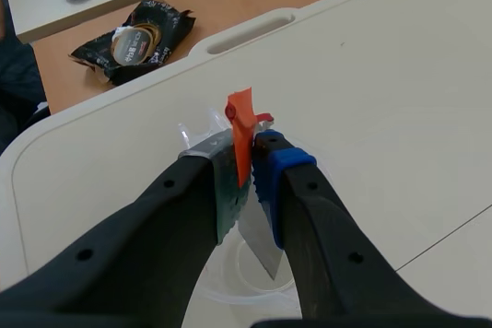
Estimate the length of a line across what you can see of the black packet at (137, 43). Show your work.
True span ≈ 18.9 cm
Edges: (97, 73), (180, 12)
Span in pixels = √((180 - 97)² + (73 - 12)²) = 103 px
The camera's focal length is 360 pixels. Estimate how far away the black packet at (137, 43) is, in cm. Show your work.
Distance from the camera = focal length × true span / span in pixels = 360 × 18.9 / 103 = 66.1 cm
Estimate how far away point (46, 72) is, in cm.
67.3
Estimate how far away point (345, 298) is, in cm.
5.7
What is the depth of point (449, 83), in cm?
33.4
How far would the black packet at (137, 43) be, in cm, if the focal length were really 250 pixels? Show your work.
Distance from the camera = focal length × true span / span in pixels = 250 × 18.9 / 103 = 45.9 cm
